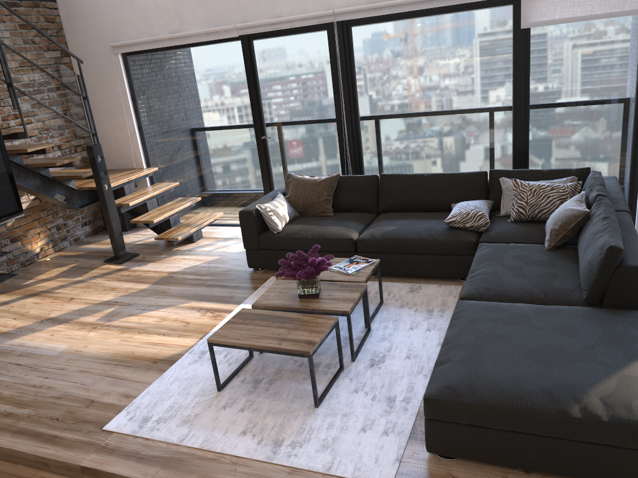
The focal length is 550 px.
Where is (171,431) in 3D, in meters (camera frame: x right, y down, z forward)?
(-0.79, 0.98, 2.94)

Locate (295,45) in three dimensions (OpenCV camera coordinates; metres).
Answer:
(-0.24, -2.00, 5.46)

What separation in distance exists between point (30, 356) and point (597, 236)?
384 cm

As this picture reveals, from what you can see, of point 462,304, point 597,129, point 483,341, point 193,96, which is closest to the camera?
point 483,341

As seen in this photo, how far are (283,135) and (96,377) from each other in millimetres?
3231

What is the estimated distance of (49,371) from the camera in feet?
12.2

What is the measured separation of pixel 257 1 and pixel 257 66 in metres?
0.62

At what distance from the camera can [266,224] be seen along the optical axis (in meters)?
4.90

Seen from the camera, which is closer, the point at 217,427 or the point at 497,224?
the point at 217,427

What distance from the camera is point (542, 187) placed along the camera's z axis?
4.23 metres

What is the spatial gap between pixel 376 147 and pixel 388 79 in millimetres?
663

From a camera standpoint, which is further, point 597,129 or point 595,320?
point 597,129

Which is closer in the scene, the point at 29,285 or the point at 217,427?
the point at 217,427

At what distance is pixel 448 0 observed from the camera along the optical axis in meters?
4.73

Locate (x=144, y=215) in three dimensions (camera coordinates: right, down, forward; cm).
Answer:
(-188, -35, 595)

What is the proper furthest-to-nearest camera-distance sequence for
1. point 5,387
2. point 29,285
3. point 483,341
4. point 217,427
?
point 29,285 > point 5,387 > point 217,427 > point 483,341

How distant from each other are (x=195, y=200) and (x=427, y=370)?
3950 mm

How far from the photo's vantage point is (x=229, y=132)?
607cm

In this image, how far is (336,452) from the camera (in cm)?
264

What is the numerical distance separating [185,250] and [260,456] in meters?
3.48

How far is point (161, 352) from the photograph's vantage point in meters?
3.79

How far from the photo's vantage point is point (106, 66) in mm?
6277

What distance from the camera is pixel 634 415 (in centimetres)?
214
